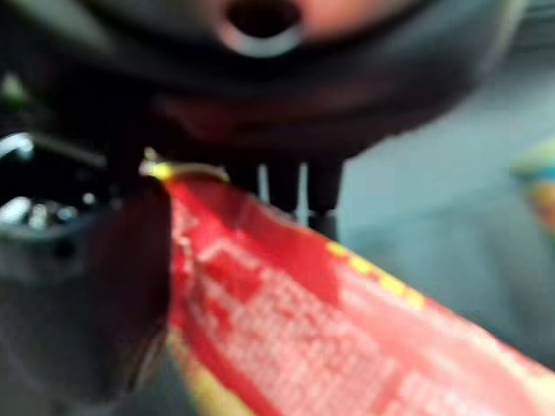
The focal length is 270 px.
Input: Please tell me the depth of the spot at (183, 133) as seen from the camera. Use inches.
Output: about 2.4 in
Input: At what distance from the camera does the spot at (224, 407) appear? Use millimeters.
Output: about 75 mm
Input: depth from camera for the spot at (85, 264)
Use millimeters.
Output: about 62 mm
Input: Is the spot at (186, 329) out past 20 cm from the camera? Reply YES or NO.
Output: NO
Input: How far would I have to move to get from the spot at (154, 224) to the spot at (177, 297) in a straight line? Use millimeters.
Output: about 29 mm
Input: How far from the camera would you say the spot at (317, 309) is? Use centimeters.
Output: about 8.1 cm
